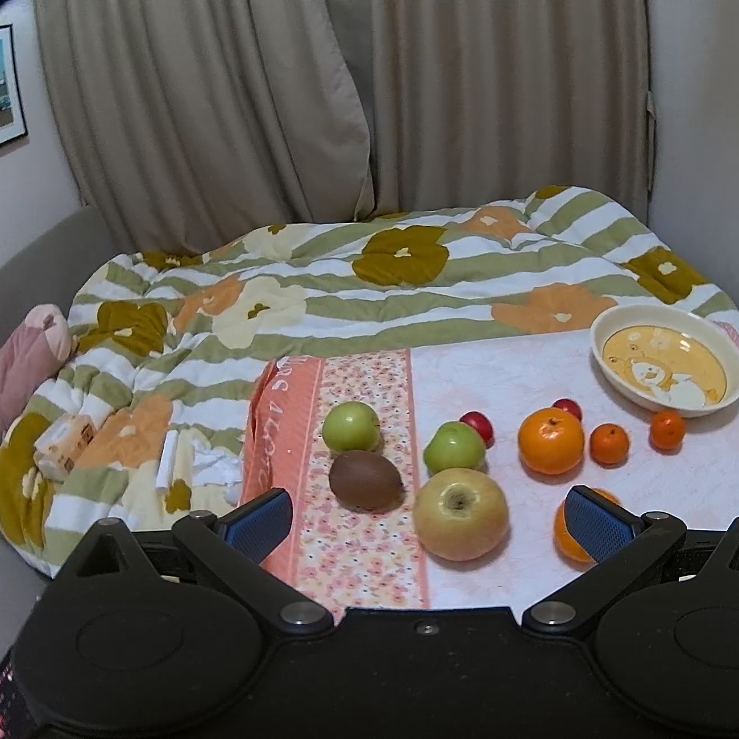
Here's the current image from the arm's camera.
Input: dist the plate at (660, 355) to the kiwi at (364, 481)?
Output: Around 37.9 cm, point to point.
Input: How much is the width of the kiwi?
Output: roughly 6.4 cm
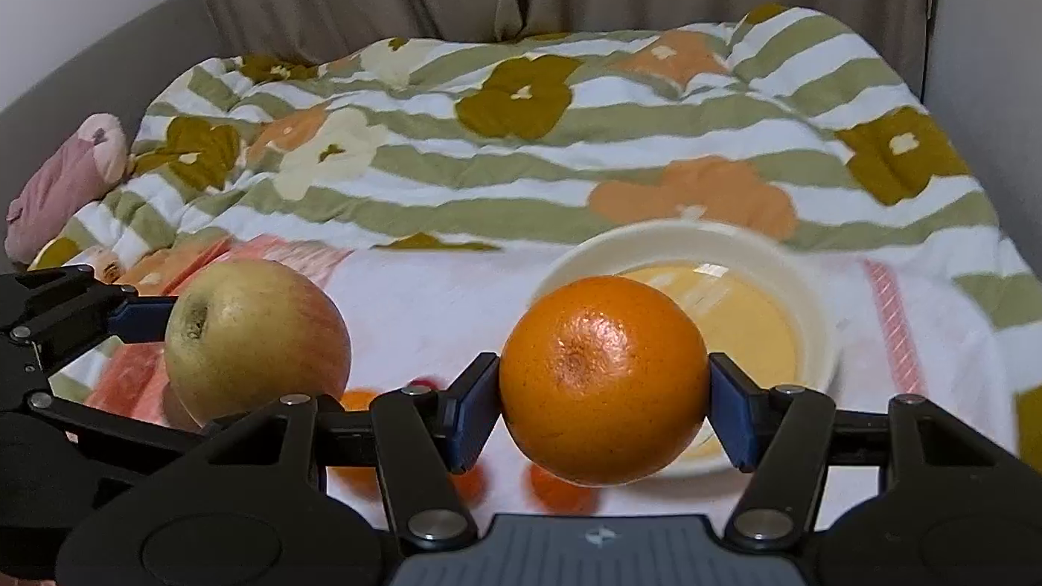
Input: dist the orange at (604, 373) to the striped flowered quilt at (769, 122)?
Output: Around 79.1 cm, point to point.
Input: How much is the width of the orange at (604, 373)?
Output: roughly 4.9 cm
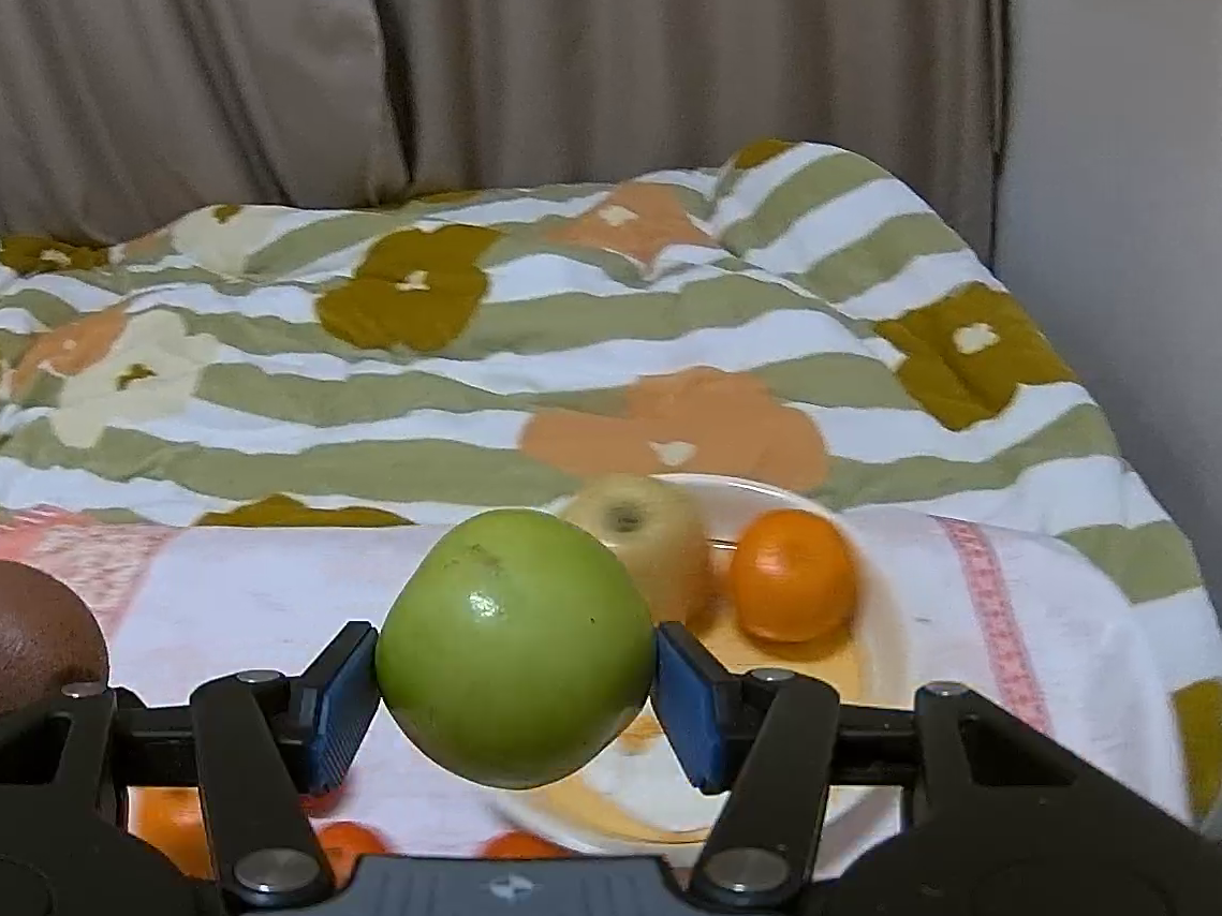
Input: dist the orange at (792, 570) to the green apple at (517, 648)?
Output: Around 22.7 cm, point to point.
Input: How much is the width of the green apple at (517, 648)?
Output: roughly 4.5 cm
